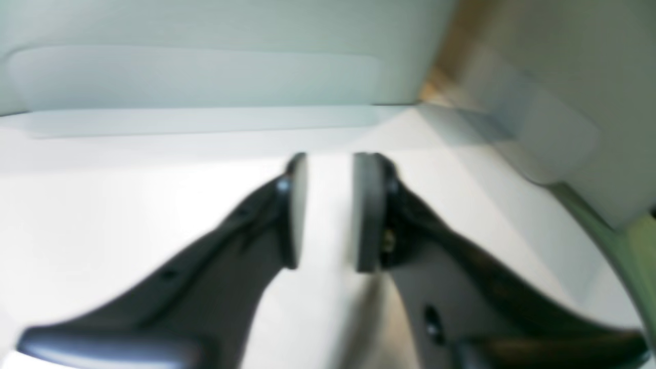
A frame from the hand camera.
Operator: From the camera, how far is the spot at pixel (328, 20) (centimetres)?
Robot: Approx. 40.5 centimetres
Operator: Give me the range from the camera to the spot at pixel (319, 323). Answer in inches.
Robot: Approx. 11.0 inches
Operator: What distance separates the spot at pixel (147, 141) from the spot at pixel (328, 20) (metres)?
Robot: Approx. 0.322 metres
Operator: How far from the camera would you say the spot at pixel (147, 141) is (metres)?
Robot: Approx. 0.413 metres
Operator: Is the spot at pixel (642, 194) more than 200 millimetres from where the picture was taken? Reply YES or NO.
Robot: YES
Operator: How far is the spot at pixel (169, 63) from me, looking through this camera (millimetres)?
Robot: Approx. 403 millimetres
